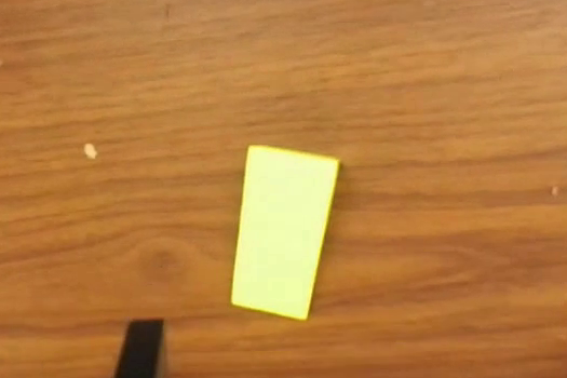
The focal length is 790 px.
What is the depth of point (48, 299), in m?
0.332
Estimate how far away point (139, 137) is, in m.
0.313
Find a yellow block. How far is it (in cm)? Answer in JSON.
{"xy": [291, 176], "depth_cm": 29.8}
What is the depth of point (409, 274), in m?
0.303
